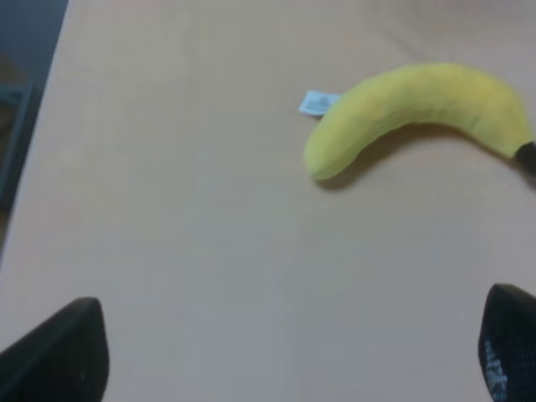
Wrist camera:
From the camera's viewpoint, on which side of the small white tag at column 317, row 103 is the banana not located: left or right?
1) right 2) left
2)
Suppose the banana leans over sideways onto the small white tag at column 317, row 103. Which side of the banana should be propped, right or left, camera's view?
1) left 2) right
1)
